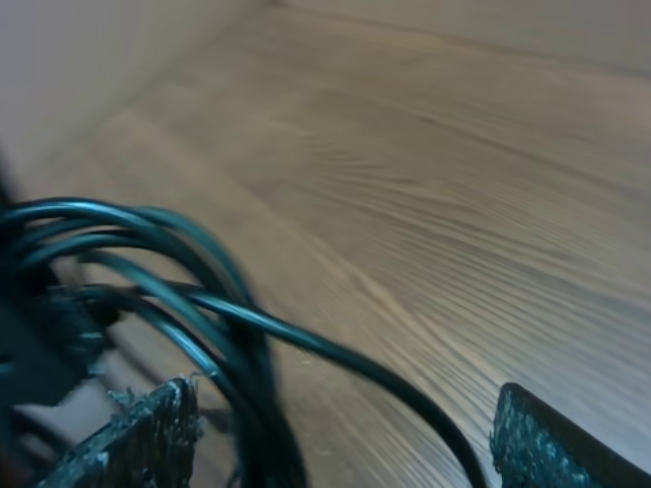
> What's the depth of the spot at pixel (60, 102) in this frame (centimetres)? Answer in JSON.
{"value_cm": 82}
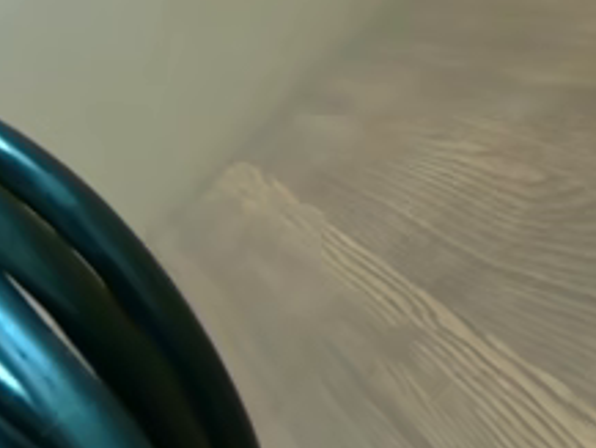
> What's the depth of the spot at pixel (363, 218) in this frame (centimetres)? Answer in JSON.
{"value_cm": 75}
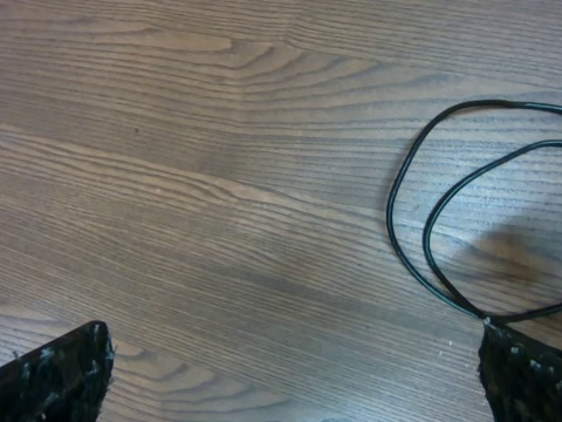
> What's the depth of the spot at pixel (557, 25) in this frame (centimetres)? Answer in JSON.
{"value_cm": 28}
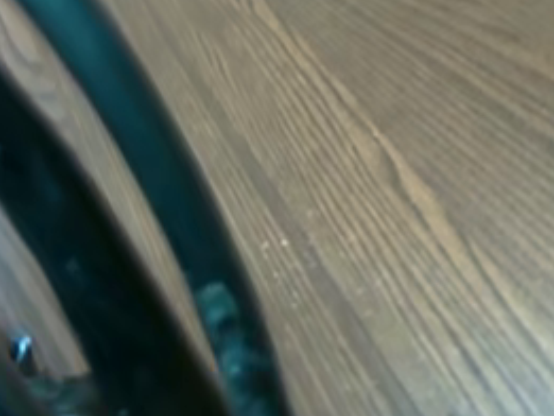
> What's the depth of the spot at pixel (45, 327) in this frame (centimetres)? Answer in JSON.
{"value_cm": 40}
